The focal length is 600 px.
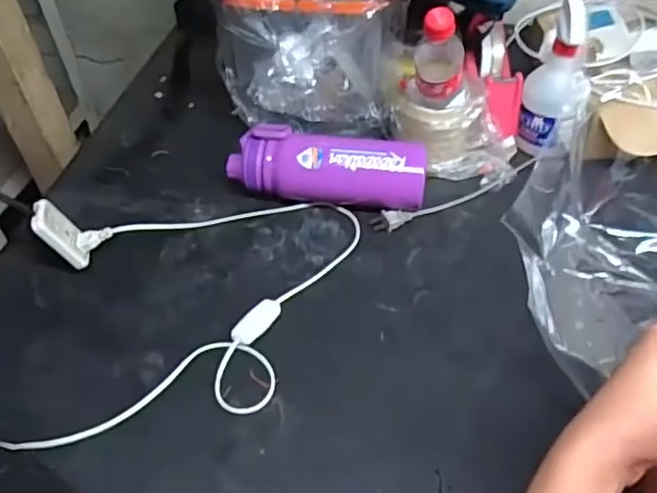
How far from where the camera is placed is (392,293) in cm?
63.7

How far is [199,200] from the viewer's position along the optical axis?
0.738m

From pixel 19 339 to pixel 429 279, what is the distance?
1.407 ft

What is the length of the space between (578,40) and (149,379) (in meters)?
0.577

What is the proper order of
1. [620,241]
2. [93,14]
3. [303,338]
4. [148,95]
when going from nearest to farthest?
[303,338] → [620,241] → [148,95] → [93,14]

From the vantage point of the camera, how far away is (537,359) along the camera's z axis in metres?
0.537

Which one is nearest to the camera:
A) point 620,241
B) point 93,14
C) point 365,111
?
point 620,241

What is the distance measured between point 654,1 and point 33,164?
0.978 m

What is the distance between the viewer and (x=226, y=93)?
81.1 cm

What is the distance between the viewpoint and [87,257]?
2.153 feet

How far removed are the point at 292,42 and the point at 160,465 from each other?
0.460 metres

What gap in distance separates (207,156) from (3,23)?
13.79 inches

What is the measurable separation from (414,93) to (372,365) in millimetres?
322

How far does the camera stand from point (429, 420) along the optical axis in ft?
1.735

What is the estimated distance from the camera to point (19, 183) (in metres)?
1.238

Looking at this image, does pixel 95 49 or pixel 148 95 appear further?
pixel 95 49

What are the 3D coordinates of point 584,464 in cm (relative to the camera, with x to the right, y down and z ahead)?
(12.9, 11.0, 30.0)

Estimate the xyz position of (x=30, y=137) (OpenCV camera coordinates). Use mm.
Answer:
(-473, -173, 950)

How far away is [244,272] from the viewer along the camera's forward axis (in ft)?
2.169

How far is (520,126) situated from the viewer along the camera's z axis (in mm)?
756

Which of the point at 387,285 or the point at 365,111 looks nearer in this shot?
the point at 387,285

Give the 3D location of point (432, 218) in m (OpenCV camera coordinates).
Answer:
(0.125, -0.033, 0.712)

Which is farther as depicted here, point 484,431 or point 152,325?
point 152,325
